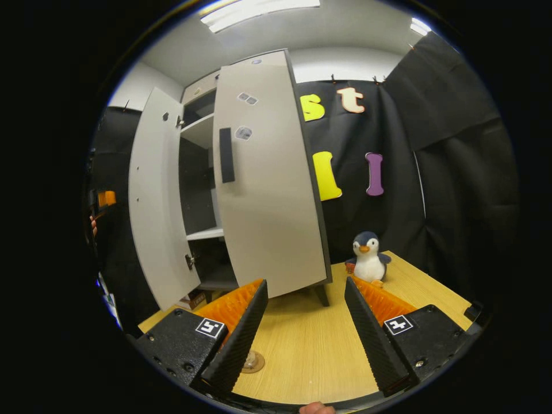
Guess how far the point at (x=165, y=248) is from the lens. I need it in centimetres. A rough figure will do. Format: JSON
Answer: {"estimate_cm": 43}
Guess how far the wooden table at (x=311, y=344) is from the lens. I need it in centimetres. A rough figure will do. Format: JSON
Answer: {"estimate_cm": 25}
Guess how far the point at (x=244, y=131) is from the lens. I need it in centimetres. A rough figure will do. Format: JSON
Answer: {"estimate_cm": 38}
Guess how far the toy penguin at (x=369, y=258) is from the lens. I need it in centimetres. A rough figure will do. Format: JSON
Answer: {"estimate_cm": 47}
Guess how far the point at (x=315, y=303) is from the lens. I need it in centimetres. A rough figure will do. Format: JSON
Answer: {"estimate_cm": 44}
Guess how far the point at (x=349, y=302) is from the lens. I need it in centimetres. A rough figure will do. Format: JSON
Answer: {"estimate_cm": 11}
